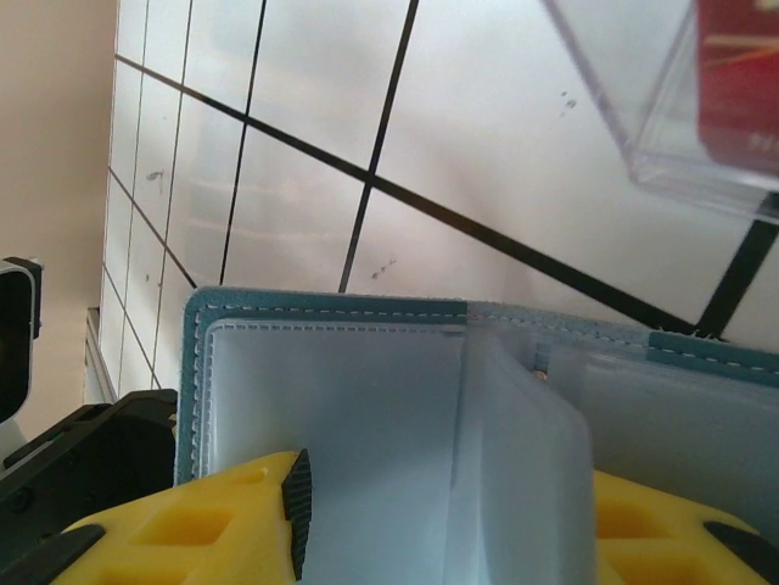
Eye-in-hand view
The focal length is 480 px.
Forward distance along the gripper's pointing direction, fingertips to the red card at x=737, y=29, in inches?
0.7 inches or so.
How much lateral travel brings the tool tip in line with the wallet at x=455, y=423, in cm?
Around 1.2 centimetres right.
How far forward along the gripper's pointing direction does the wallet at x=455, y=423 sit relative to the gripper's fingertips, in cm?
0.9 centimetres from the fingertips.
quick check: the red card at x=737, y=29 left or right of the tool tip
Right, no doubt.
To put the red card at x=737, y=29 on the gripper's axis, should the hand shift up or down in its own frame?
Move up.
